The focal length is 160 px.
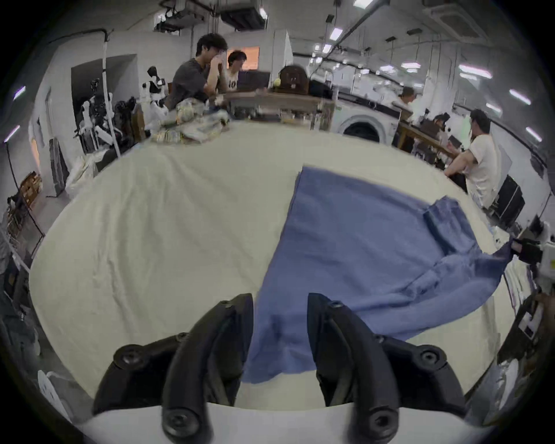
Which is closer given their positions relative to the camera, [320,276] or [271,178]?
[320,276]

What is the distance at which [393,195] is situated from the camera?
0.355 metres

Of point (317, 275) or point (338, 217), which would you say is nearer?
point (317, 275)

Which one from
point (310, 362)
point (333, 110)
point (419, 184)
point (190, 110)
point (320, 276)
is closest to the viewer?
point (310, 362)

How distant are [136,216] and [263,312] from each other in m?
0.291

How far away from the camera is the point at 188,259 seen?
7.99 inches

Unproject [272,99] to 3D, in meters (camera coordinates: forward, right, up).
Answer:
(1.040, -0.041, 0.949)

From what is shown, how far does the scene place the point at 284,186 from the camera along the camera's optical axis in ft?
1.106

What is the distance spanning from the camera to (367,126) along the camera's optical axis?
1.071 meters

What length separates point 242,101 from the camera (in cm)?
117.0

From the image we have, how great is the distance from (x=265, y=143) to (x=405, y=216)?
486 millimetres

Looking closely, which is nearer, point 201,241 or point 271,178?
point 201,241

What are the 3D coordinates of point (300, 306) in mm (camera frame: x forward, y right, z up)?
(174, 27, -97)

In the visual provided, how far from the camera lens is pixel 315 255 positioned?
224 mm

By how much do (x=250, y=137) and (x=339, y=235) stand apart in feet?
1.698

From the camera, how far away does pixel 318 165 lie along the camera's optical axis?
43.2 centimetres

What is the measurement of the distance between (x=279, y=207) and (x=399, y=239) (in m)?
0.234

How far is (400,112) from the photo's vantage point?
2.981 feet

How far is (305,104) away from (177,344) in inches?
56.93

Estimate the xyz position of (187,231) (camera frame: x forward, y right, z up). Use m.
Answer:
(0.235, -0.142, -0.014)

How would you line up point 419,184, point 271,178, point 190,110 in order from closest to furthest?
point 271,178 < point 419,184 < point 190,110

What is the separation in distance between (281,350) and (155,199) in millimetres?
343

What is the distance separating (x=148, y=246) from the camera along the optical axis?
205mm
